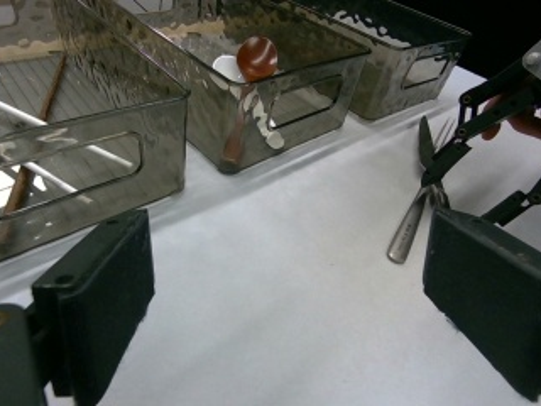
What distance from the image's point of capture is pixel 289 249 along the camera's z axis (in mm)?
241

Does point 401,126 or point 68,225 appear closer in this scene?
point 68,225

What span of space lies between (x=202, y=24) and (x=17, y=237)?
0.38m

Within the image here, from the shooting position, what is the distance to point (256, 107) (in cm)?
25.1

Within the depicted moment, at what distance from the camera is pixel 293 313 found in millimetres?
207

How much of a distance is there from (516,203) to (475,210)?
63 millimetres

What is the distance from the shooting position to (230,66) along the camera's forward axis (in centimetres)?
36.3

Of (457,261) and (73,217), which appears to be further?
(73,217)

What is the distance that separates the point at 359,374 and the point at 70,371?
0.522 feet

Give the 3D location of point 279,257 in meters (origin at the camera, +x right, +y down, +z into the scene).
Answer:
(0.006, 0.035, 0.234)

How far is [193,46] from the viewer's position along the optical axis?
1.472ft

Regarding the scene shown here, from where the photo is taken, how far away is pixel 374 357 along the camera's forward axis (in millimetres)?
197

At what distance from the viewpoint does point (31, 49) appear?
0.36 m

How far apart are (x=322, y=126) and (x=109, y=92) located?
7.55 inches

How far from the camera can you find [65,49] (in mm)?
370

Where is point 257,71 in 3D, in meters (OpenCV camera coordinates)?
(-0.013, -0.128, 0.355)

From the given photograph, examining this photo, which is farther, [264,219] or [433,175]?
[433,175]
